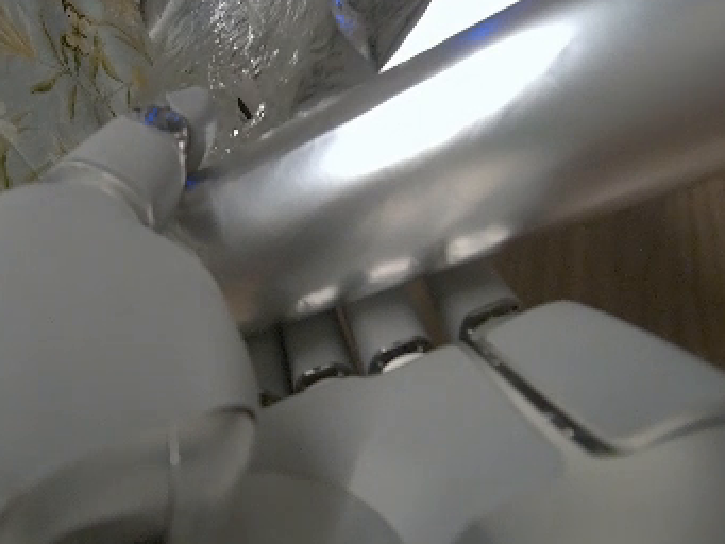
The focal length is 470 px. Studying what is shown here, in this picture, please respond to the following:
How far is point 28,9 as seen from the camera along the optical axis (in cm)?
55.0

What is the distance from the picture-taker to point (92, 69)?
0.622 metres

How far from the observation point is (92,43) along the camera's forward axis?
25.03 inches

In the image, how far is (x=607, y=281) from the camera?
0.274m

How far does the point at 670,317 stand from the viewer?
239 millimetres

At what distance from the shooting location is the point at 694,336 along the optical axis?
0.746 ft

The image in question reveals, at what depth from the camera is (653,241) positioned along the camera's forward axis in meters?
0.280

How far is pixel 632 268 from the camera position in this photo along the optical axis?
273 millimetres
